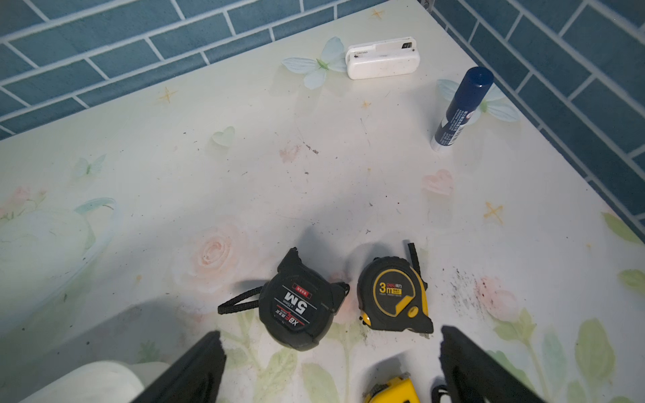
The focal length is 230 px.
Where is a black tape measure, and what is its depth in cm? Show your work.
Position in the image: (393, 304)
Edges: (358, 297), (427, 287)
Size in the image = sqrt((427 - 358)^2 + (297 - 287)^2) = 70 px
Actual size: about 6.4 cm
Distance = focal length * actual size / size in the image = 230 * 6.4 / 70 = 21.0 cm
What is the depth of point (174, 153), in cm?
32.7
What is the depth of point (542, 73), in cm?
32.8
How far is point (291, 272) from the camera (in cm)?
21.5
